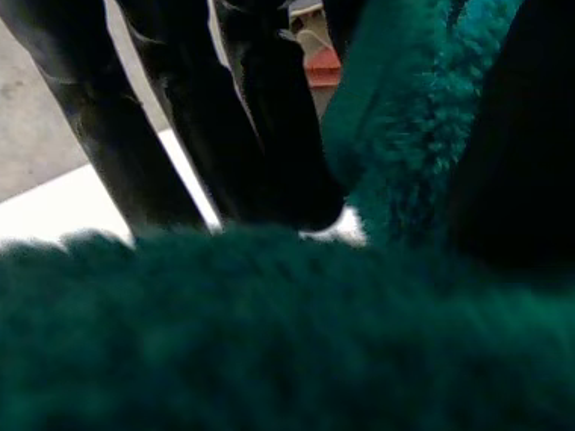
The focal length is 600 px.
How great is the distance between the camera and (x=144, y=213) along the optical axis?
5.17 inches

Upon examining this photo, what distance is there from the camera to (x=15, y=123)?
0.690m

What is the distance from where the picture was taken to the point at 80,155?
29.84 inches

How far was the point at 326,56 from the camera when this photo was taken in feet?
1.804

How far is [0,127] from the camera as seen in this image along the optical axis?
67.6 cm

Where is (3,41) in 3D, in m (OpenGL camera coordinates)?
(-0.305, 0.187, -0.685)

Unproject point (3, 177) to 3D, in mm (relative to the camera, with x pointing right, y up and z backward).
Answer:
(-306, 39, -675)

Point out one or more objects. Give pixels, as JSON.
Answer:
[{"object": "towel", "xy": [307, 425]}]

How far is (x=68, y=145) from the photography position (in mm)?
746

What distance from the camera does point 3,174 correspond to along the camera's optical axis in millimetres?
676

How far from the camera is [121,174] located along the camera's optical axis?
13.2cm
